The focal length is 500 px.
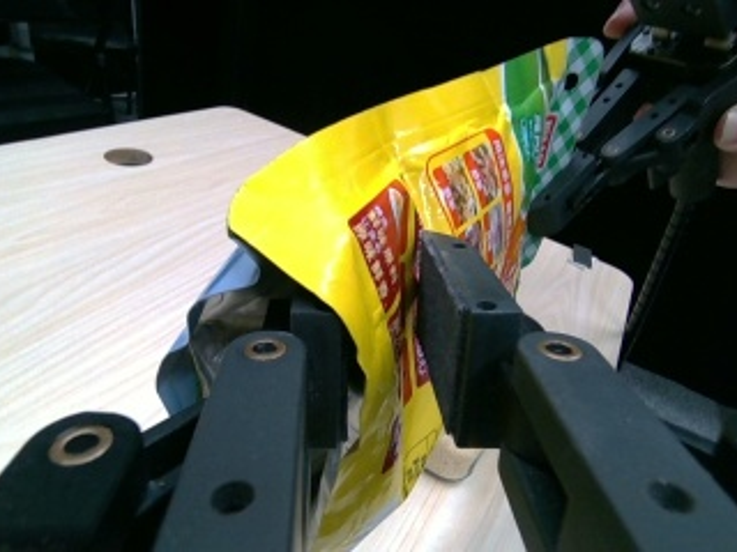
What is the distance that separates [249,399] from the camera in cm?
6.3

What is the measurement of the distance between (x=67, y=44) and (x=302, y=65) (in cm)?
83.5

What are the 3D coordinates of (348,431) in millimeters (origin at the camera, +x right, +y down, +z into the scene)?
(-4, 30, 96)

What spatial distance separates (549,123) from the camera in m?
0.208

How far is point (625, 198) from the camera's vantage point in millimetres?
1084

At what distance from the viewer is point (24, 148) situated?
496mm

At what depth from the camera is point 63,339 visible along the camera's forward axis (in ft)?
0.996

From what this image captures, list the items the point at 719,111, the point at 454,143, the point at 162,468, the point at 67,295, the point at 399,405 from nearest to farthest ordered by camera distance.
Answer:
the point at 162,468 < the point at 399,405 < the point at 454,143 < the point at 719,111 < the point at 67,295

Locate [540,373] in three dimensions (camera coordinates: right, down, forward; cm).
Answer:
(2.3, 1.3, 6.8)

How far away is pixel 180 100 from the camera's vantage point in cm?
161.1

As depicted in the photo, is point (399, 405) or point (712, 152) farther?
point (712, 152)

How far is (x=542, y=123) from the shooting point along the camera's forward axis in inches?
7.93

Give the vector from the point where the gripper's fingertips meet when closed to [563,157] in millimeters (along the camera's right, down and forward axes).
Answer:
(86, -58, 126)

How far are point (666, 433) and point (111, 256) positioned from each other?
1.318 feet

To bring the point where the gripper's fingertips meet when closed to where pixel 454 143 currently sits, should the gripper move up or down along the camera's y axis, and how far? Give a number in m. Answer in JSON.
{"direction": "up", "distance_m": 0.040}

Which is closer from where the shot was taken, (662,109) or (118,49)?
(662,109)

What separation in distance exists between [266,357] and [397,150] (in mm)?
67

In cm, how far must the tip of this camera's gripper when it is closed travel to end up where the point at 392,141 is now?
3.4

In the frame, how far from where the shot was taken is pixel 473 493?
28.2 centimetres

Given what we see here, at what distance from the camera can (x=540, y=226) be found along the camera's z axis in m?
0.242

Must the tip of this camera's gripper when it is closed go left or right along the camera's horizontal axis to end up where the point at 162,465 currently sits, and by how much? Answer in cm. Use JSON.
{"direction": "left", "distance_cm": 3.3}

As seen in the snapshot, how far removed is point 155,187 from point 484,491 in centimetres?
40.4

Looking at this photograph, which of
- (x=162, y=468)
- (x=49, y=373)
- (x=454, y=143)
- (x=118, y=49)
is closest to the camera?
(x=162, y=468)

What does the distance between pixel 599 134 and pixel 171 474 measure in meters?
0.249

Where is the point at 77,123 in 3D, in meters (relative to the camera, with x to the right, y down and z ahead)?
(-0.699, -0.368, 1.167)

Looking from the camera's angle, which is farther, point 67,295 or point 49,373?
point 67,295

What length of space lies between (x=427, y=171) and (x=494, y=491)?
0.737ft
